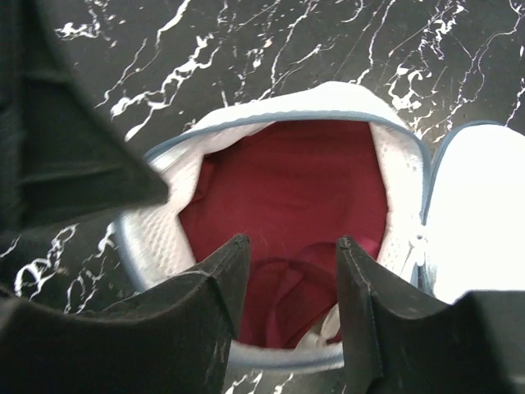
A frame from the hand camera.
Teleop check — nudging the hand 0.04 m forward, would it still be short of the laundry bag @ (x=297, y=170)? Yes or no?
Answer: yes
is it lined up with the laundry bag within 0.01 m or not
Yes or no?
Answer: no
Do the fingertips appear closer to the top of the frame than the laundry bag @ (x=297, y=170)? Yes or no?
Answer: no
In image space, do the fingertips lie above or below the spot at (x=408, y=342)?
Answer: above
